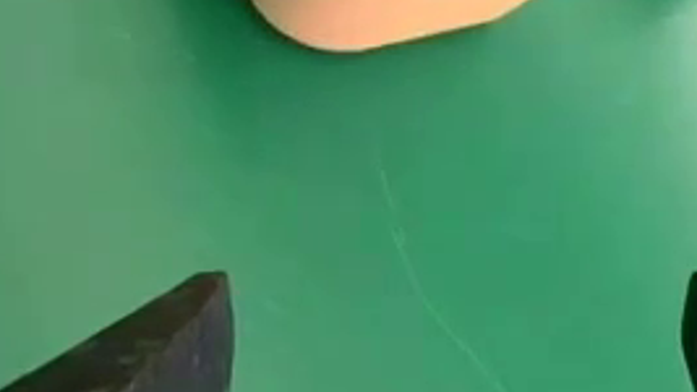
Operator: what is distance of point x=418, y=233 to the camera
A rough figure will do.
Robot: ~282 mm.
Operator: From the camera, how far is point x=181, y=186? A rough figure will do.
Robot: ~255 mm.
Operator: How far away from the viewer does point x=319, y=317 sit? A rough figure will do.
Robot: ~257 mm.
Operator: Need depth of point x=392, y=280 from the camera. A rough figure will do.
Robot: ~272 mm.
